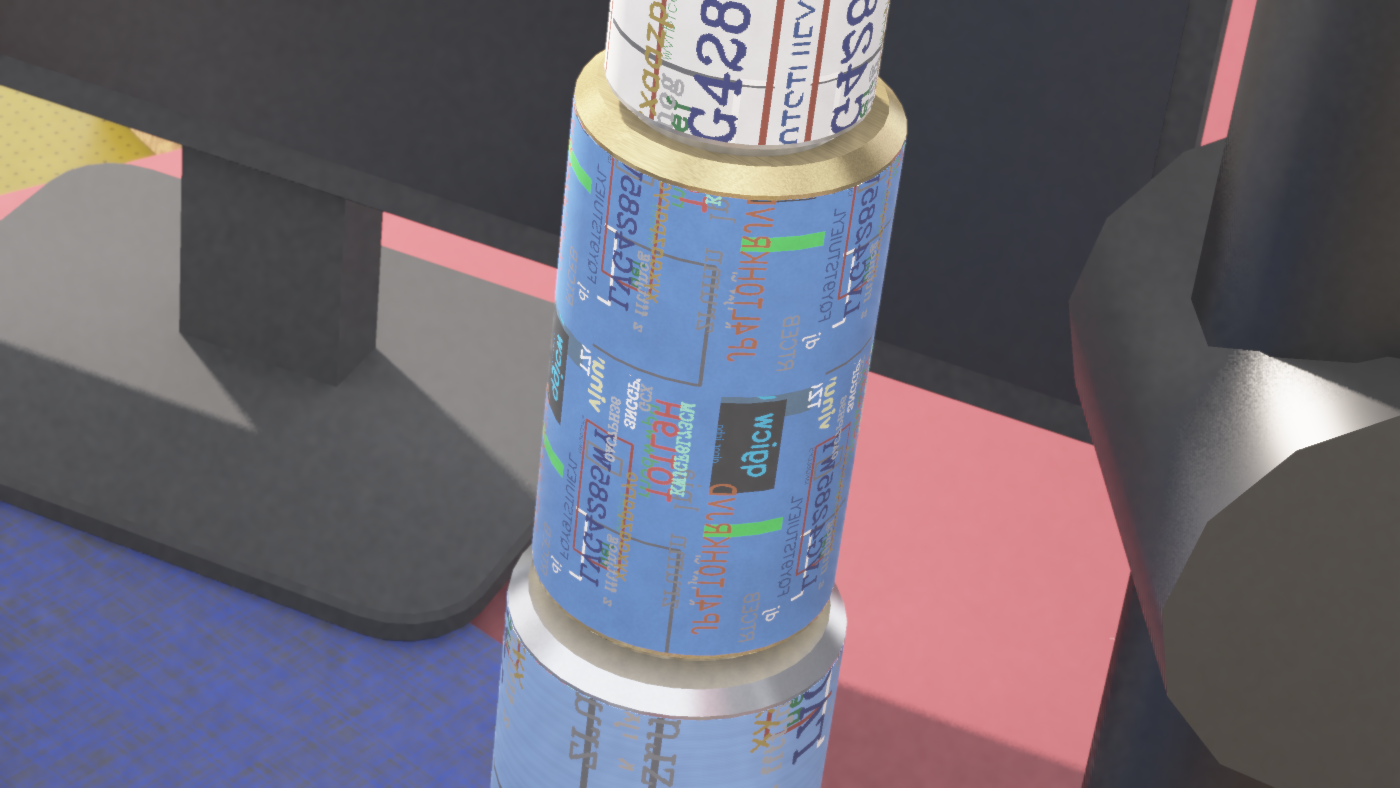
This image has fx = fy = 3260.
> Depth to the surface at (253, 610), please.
approx. 0.914 meters
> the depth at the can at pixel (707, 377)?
approx. 0.641 meters
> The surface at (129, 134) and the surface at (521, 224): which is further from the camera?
the surface at (129, 134)
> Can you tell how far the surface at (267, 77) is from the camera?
approx. 0.927 meters
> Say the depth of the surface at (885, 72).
approx. 0.843 meters
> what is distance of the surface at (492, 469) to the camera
approx. 0.963 meters
